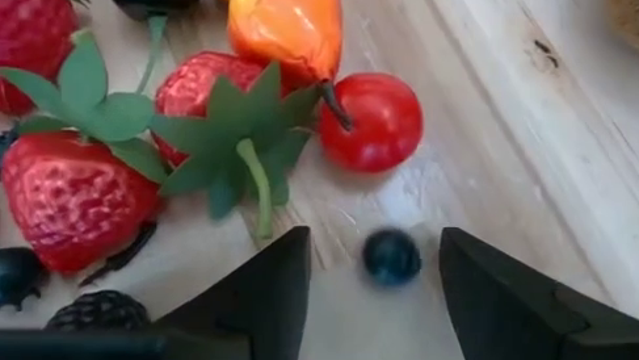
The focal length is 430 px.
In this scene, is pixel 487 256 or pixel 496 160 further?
pixel 496 160

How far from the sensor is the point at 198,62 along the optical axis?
94 millimetres

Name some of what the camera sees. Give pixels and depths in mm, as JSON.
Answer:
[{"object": "red ball", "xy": [369, 120], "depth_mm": 99}, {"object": "small dark blue ball", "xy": [391, 255], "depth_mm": 106}]

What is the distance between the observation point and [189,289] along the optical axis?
4.36 inches

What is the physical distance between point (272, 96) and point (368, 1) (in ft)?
0.186

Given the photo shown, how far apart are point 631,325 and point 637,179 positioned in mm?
78

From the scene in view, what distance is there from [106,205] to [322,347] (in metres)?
0.060

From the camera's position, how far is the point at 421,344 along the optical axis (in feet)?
0.356

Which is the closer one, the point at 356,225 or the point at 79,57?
the point at 79,57

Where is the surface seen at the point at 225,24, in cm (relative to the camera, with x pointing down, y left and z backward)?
(-4.6, 2.8, -12.6)

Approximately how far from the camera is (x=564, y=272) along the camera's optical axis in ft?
0.369

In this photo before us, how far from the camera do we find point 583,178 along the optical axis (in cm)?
11.8

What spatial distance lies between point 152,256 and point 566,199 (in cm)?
11.3

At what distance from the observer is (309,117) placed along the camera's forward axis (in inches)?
4.18

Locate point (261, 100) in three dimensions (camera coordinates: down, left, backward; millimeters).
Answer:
(-17, 12, -93)

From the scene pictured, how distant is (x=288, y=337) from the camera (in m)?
0.081

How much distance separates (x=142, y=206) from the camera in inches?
3.80

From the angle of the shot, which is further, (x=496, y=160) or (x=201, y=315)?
(x=496, y=160)
